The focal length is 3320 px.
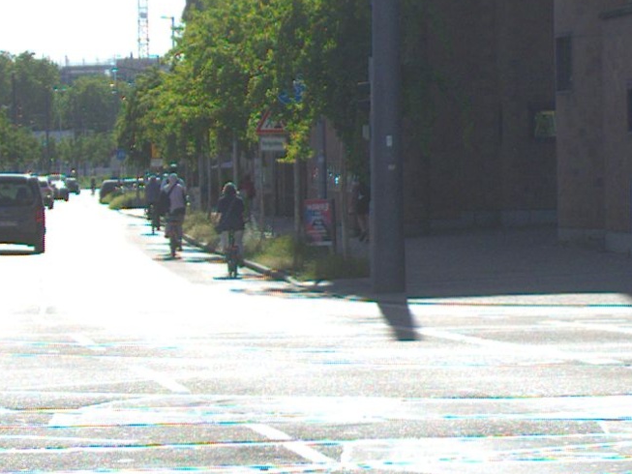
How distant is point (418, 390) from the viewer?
2336cm

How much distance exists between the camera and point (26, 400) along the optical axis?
23.0 metres

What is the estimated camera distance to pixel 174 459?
18.4m

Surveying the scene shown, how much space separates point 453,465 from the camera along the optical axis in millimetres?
17649

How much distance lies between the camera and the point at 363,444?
19.1 m

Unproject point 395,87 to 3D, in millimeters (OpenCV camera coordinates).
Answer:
(1308, -2460, 54986)

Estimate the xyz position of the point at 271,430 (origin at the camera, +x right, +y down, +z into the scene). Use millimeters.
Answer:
(-269, 1163, 19982)

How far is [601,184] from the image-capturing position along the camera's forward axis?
6681cm

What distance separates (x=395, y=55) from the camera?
55705 mm

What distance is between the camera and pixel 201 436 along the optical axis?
65.0 feet

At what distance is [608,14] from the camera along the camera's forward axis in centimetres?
6627
